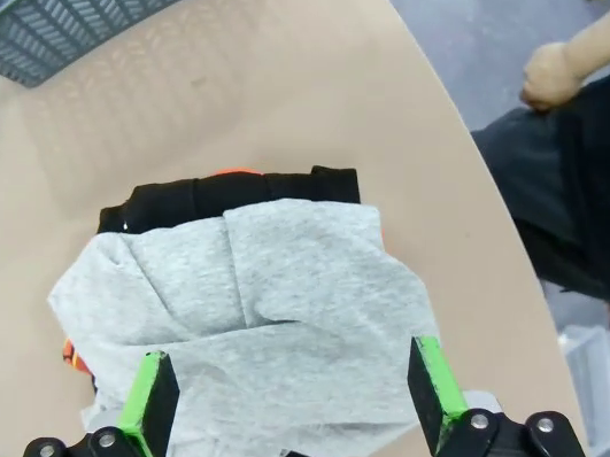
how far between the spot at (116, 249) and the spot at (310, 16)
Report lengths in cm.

26.8

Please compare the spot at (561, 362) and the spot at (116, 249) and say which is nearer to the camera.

spot at (116, 249)

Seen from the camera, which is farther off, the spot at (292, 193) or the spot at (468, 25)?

spot at (468, 25)

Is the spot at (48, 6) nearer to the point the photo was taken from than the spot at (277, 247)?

no

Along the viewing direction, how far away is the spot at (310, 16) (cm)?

34.3

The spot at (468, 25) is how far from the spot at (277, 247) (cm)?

143.5

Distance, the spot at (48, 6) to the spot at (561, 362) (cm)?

54.6

